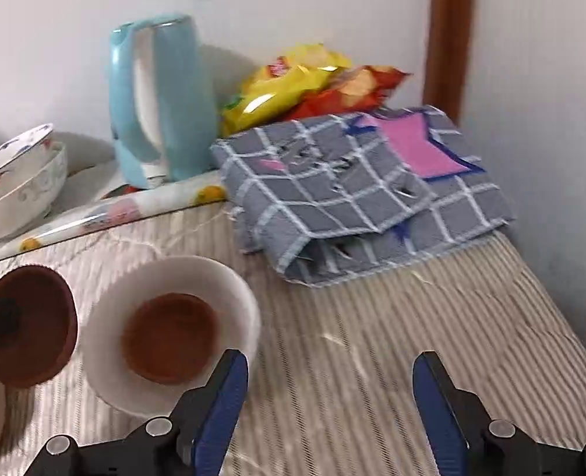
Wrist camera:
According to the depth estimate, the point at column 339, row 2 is 45.6 centimeters from the camera.
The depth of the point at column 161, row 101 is 35.5 centimeters.
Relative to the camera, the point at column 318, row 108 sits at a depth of 41.5 centimeters.
